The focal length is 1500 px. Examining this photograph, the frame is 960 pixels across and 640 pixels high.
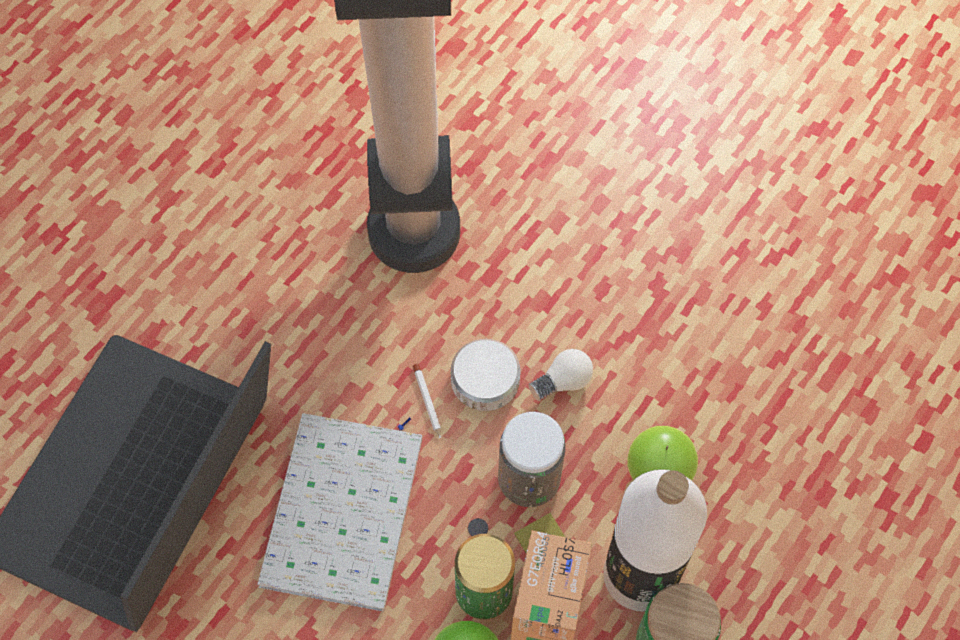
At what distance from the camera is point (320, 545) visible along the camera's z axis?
1.745 metres

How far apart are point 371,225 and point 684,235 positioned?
405 millimetres

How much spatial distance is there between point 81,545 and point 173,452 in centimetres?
15.1

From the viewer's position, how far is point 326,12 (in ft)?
6.871

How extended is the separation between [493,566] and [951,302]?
70.9cm

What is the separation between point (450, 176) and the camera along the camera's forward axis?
1.767 metres

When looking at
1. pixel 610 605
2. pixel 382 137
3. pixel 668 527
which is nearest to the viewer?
pixel 668 527

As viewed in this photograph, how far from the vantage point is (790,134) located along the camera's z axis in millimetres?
2011

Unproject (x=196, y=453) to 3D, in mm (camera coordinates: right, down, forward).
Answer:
(-339, 160, 1795)

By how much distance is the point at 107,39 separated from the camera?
2.072 metres

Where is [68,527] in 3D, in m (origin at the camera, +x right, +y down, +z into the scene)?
(-0.482, 0.243, 1.756)

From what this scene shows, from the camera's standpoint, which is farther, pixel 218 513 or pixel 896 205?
pixel 896 205

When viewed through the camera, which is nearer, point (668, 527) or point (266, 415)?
point (668, 527)

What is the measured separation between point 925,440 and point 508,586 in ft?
1.839

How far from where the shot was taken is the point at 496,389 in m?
1.810

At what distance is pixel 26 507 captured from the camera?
5.794 ft

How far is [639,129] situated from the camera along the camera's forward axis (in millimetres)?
2013

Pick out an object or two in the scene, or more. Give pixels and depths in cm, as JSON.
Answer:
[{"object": "coin", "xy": [477, 527], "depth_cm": 176.9}, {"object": "bottle", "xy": [653, 537], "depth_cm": 151.0}]
